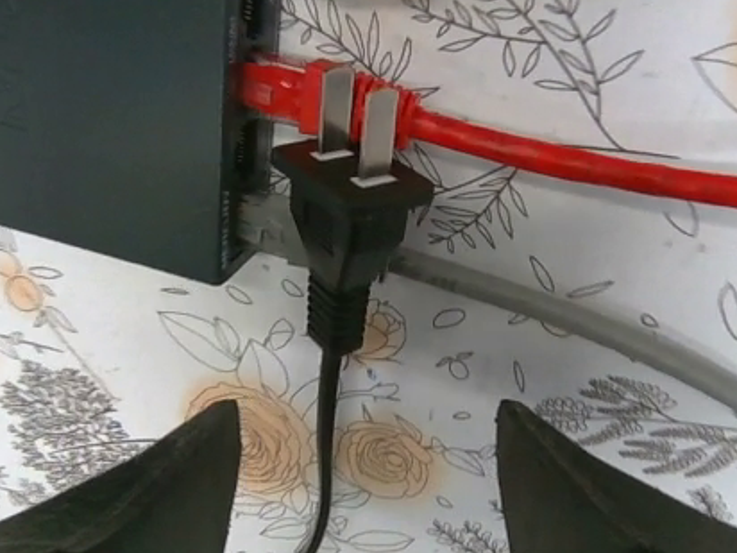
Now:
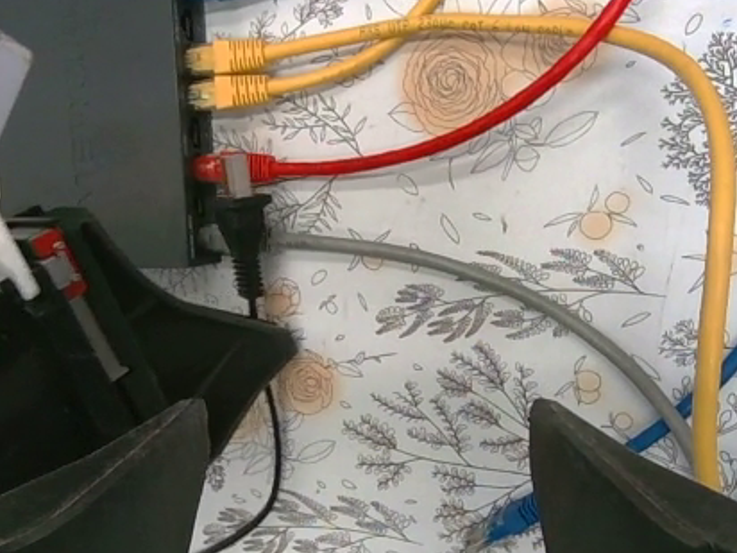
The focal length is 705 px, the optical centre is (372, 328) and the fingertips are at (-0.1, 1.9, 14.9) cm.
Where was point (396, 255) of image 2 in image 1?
[605, 337]
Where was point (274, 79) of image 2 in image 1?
out of view
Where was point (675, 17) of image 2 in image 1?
out of view
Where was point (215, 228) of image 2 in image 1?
[278, 208]
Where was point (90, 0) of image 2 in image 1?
out of view
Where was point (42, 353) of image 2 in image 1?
out of view
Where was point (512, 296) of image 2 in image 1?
out of view
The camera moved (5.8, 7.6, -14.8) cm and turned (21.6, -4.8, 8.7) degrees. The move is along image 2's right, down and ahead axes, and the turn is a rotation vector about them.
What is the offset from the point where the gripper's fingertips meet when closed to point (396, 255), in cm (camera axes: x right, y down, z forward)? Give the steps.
Same point in image 1: (605, 337)
Lens distortion: small
Without the rotation = (605, 337) rotated by (-21.6, 4.8, -8.7) degrees = (713, 576)
Disparity in y = 576 − 255 = 321 px
Pixels from centre = 576 − 328 = 248 px
Depth = (focal length × move down − pixels from centre × move ahead) / disparity = (705 × 7.6 − 248 × (-14.8)) / 321 = (5358 − (-3670.4)) / 321 = 9028.4 / 321 = 28.1 cm
Right of the camera = (x − centre x) × depth / focal length = (396 − 372) × 28.1 / 705 = 1.0 cm
Down from the camera = (y − centre y) × depth / focal length = (255 − 328) × 28.1 / 705 = -2.9 cm
Offset = (right, down, depth) − fingertips = (1.0, -2.9, 28.1) − (-0.1, 1.9, 14.9) = (1.1, -4.8, 13.2) cm
Would the fingertips close on that exact spot? no
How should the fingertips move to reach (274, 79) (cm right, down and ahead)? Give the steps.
Same point in image 1: out of view, so can't triangulate
Estimated depth ≈ 28.0 cm
Right of the camera = (x − centre x) × depth / focal length = (274 − 372) × 28.0 / 705 = -3.9 cm
Down from the camera = (y − centre y) × depth / focal length = (79 − 328) × 28.0 / 705 = -9.9 cm
Offset = (right, down, depth) − fingertips = (-3.9, -9.9, 28.0) − (-0.1, 1.9, 14.9) = (-3.8, -11.8, 13.1) cm
Would the fingertips close on that exact spot? no
